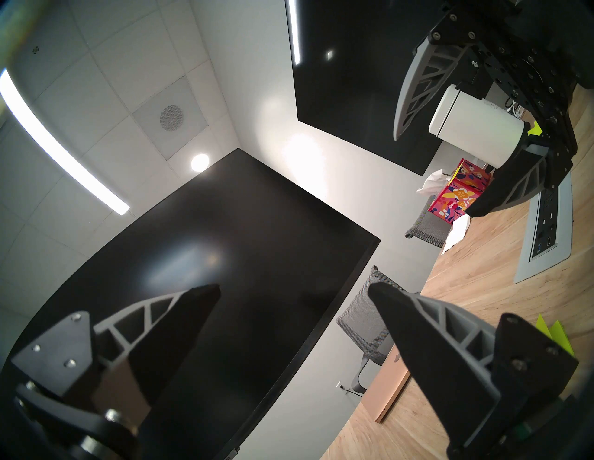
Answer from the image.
From this vantage point, how far off is the spot at [240, 57]?
[A] 58 centimetres
[B] 280 centimetres
[C] 165 centimetres
[D] 98 centimetres
C
Quick one: depth of the spot at [253, 254]?
[A] 55 centimetres
[B] 36 centimetres
B
Depth estimate for the spot at [490, 144], please.
[A] 39 centimetres
[B] 28 centimetres
[C] 78 centimetres
[D] 55 centimetres
D
Please report the distance between the lens and the spot at [340, 187].
[A] 101 centimetres
[B] 214 centimetres
B
The spot at [177, 157]: less than 390 centimetres from camera?
[A] Yes
[B] No
A
